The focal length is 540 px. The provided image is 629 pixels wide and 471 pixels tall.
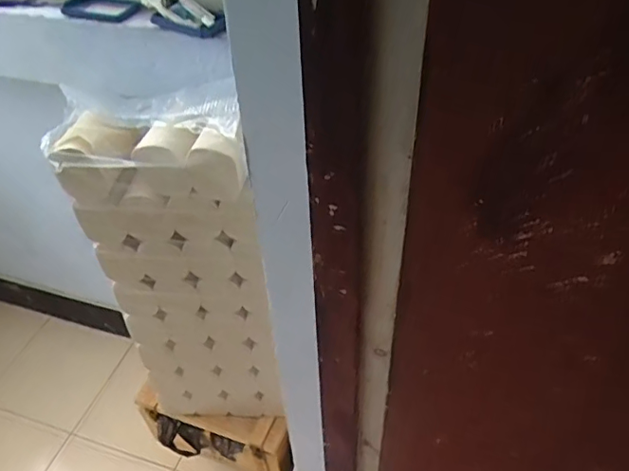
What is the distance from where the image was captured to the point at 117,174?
75.6cm

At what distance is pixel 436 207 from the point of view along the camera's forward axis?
16.63 inches

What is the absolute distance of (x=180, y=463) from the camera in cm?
131.0

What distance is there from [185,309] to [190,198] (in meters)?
0.252

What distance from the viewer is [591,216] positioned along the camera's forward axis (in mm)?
376

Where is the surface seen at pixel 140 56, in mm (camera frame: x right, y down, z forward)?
(-259, -267, 812)

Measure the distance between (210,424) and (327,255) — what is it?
2.567 feet

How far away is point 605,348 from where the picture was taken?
0.450m

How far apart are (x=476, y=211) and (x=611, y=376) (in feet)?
0.674

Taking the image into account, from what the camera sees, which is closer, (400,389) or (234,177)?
(400,389)

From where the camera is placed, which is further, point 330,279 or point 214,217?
point 214,217

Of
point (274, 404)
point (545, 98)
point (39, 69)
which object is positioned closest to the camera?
point (545, 98)

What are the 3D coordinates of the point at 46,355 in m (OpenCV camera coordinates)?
(-0.764, 0.344, 1.556)

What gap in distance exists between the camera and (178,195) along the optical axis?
785 millimetres

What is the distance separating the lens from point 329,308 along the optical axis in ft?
2.007

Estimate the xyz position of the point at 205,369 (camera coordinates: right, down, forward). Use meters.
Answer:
(-0.216, 0.265, 1.080)

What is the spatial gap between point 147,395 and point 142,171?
25.56 inches

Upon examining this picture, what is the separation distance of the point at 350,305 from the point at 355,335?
57 mm

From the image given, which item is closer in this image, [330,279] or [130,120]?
[330,279]

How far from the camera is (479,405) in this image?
58.4 centimetres

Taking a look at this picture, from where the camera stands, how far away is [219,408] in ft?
3.825

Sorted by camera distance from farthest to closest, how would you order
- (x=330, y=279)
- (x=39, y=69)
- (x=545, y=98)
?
(x=39, y=69)
(x=330, y=279)
(x=545, y=98)

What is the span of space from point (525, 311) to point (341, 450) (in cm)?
52.1
